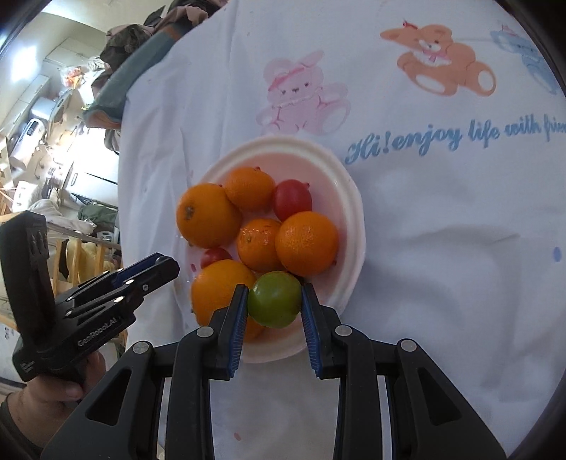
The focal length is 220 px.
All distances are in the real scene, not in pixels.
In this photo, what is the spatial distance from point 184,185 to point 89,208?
2.21 meters

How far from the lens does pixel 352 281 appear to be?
0.12m

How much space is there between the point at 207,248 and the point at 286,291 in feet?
0.39

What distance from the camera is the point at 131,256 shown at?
30.4 centimetres

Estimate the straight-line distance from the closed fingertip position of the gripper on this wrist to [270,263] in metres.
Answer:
0.04

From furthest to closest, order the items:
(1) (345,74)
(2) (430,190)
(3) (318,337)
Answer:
(1) (345,74), (2) (430,190), (3) (318,337)

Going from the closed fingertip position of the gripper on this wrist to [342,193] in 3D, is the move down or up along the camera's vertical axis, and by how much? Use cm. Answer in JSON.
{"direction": "up", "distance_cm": 6.5}

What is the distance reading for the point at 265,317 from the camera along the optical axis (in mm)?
108

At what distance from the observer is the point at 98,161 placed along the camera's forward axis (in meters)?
1.74

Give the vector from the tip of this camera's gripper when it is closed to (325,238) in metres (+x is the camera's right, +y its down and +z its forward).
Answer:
(0.030, -0.035, 0.002)

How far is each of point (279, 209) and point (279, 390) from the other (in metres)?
0.15

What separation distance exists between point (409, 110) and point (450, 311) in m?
0.15

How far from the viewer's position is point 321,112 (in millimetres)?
183

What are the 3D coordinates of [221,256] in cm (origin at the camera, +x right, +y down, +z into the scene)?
(-4.7, 1.9, 19.1)

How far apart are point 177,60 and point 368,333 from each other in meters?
0.64

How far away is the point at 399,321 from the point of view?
113 mm

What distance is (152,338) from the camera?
235mm

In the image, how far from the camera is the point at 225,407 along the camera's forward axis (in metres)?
0.17

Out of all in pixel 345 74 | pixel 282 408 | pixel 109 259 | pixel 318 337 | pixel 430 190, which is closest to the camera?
pixel 318 337

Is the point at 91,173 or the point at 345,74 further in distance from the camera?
the point at 91,173

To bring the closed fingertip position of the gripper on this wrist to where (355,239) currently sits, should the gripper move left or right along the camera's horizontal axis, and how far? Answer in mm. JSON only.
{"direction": "right", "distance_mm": 49}

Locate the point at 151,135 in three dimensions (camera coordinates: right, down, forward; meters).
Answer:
(-0.237, -0.192, 0.340)

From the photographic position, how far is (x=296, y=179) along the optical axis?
0.18m

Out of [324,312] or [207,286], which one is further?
[207,286]

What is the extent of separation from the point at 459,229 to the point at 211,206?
19.0cm

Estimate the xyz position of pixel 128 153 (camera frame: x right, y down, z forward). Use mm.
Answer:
(-294, -165, 344)

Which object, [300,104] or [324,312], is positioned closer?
[324,312]
